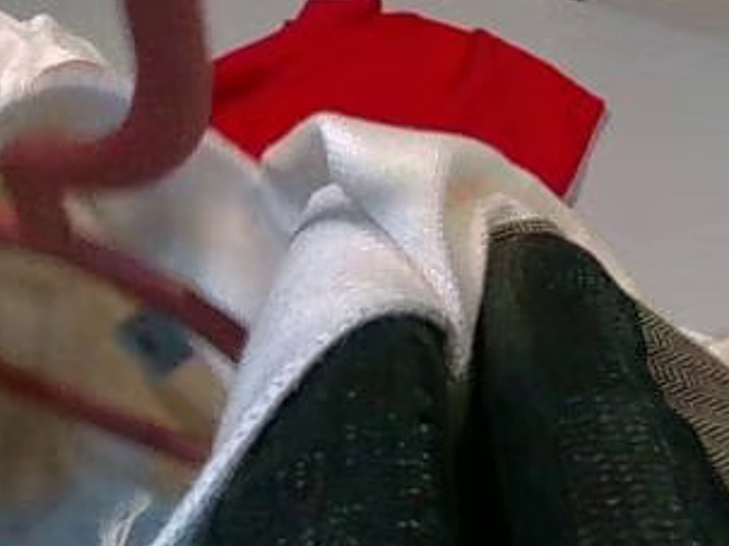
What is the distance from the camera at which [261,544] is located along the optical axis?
61 millimetres

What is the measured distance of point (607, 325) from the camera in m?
0.076

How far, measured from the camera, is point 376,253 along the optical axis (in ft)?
0.277

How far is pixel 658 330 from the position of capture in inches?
3.31

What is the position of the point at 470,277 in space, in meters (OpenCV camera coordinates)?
(0.009, 0.000, 0.086)

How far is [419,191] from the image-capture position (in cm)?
9.1

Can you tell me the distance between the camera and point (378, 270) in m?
0.081

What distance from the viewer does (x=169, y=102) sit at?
9.2 centimetres

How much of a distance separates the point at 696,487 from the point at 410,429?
18 mm

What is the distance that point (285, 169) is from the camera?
0.113 meters

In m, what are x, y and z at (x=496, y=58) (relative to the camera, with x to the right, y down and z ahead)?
(0.078, -0.128, 0.569)

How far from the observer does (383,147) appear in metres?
0.096

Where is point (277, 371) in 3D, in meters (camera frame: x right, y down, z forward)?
(-0.006, 0.007, 0.072)
